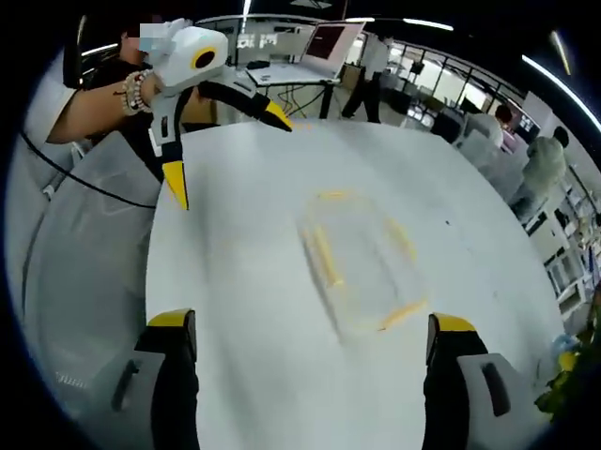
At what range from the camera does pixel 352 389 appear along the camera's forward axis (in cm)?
17.5

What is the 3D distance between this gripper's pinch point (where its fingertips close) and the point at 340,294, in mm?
134

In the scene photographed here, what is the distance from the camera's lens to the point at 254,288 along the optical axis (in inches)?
9.54

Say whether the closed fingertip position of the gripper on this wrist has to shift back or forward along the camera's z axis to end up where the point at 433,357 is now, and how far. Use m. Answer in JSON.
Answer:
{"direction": "back", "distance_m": 0.065}

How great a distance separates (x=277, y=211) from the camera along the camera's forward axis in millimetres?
327

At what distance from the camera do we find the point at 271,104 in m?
0.217

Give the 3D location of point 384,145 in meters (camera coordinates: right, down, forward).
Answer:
(0.244, -0.267, 0.565)

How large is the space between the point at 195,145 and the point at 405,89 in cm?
528.6

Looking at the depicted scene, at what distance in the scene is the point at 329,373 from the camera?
187 mm

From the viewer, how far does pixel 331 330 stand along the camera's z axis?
0.222m

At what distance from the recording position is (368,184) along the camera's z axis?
41.4cm

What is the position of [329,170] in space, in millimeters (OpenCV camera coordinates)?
(46, -129, 423)

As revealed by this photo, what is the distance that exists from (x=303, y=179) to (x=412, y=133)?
2.217 ft

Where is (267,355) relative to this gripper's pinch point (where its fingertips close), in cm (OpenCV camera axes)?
(-5.9, 9.1, 6.4)

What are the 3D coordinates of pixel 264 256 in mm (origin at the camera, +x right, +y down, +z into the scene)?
(-62, 39, 273)

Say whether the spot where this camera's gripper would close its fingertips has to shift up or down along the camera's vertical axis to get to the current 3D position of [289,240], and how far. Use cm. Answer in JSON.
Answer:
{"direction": "up", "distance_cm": 3.8}

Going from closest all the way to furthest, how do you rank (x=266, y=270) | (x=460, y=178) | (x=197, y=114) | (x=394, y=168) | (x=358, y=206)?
(x=266, y=270), (x=358, y=206), (x=394, y=168), (x=460, y=178), (x=197, y=114)

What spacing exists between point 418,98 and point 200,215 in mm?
5455

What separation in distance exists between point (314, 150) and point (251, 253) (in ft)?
1.048

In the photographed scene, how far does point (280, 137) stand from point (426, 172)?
0.445 meters

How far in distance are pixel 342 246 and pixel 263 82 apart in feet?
1.671

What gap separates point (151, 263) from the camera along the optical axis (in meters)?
0.232

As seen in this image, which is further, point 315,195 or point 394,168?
point 394,168

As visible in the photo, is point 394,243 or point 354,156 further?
point 354,156

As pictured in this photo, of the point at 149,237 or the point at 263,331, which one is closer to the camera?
the point at 263,331

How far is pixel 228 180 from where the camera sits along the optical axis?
36.2 cm

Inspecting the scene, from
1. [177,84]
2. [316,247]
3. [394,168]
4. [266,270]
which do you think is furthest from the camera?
[394,168]
